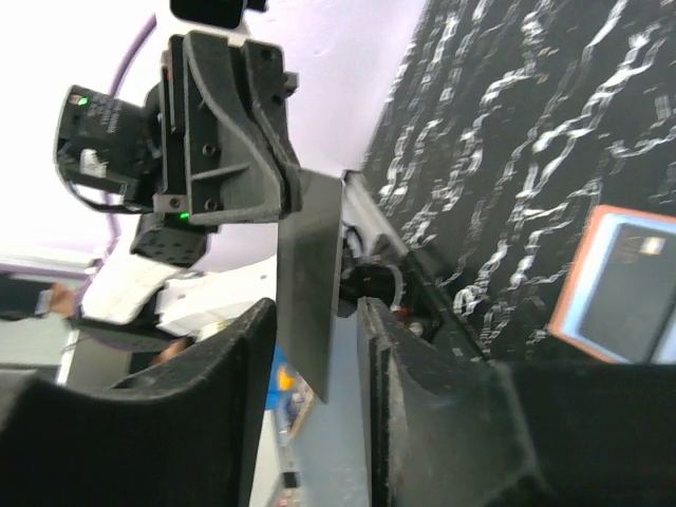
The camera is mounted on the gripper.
The camera sees the spot at pixel (457,225) at a depth of 0.463 metres.
The spot at pixel (624,251) sits 0.281 metres from the camera.
From where the picture was taken, the spot at pixel (131,126) is about 0.271 metres away.
The range from the camera to the spot at pixel (626,240) is 0.281 metres.
